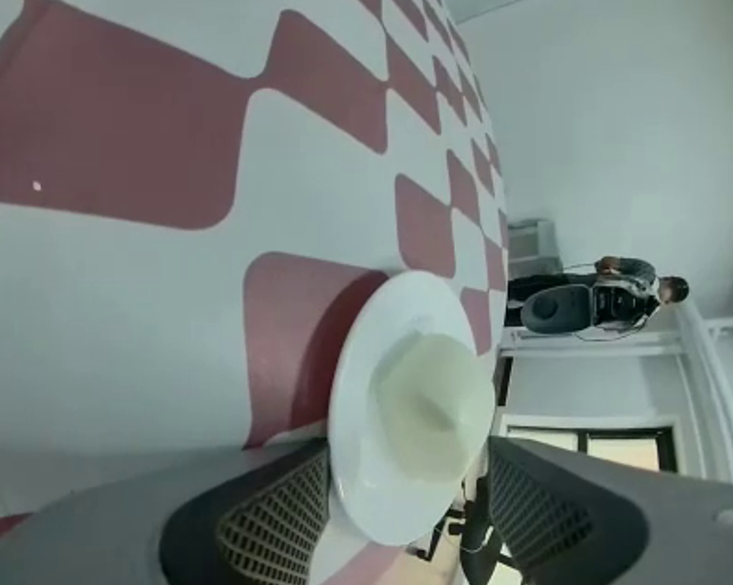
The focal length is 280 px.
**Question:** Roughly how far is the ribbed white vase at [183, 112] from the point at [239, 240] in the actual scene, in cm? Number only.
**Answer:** Not in the image

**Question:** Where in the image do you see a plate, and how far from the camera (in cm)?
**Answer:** [366, 477], 11.4cm

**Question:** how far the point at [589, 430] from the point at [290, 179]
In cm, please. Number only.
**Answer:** 329.4

